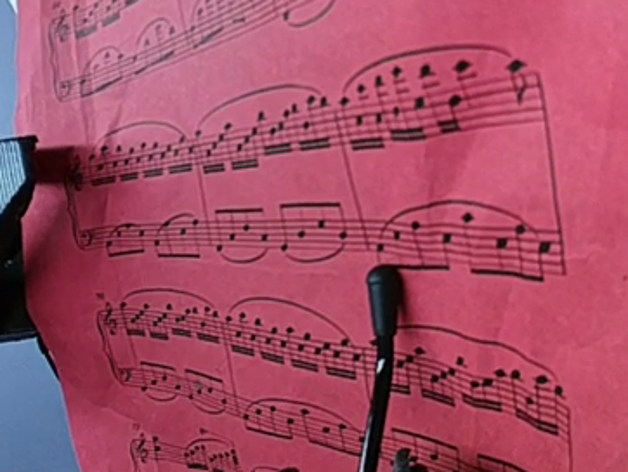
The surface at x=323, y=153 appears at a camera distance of 10.3 centimetres.
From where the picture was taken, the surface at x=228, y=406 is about 14.6 centimetres away.
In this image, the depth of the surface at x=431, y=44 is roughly 7.8 centimetres.
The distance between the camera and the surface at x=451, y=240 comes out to 8.6 centimetres.
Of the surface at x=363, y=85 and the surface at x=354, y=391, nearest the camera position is the surface at x=363, y=85.
